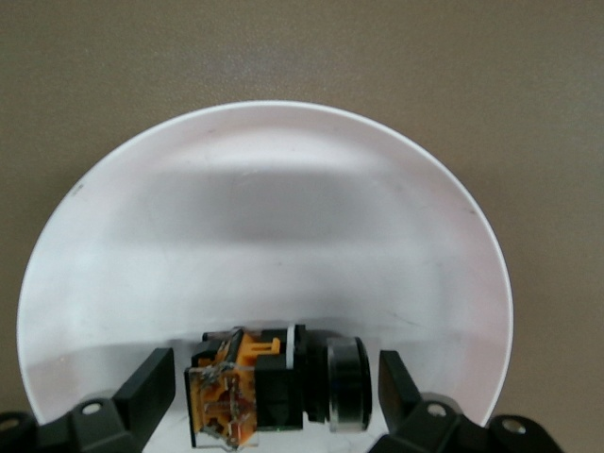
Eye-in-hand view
How far is the orange switch seen at (269, 382) from the end of the gripper fingers? Tell me briefly. Answer: Estimated at 3.4 centimeters.
Which way and how far, horizontally and vertically, to line the fingers up with the pink plate seen at (263, 236)? Tell me briefly. Answer: Move 0.5 centimeters to the left and 5.8 centimeters up.
